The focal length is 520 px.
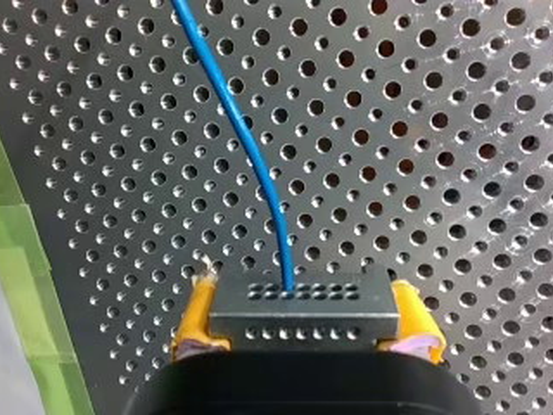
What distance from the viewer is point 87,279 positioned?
1.119 ft

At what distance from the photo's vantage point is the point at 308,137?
280mm

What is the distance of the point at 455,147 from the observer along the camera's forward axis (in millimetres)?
264

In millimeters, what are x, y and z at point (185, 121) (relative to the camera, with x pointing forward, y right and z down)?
(294, -50, -48)

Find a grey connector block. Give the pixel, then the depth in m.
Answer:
(303, 306), 0.103 m

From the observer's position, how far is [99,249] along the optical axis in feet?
1.090

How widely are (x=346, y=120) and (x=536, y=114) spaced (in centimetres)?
9.2

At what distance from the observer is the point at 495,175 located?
0.264 m

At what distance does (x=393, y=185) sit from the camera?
0.925 feet

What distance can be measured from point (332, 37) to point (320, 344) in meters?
0.197

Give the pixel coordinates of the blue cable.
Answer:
[247, 147]

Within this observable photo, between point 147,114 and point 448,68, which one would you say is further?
point 147,114

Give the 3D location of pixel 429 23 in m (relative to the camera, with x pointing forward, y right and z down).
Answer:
(0.251, 0.073, -0.088)

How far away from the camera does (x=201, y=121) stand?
0.957 ft

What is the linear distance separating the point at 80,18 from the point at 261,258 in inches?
6.52

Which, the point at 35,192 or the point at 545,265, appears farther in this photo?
the point at 35,192

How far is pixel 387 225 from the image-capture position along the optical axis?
0.284 m

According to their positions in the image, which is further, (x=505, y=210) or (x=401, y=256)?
(x=401, y=256)

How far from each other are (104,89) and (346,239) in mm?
160
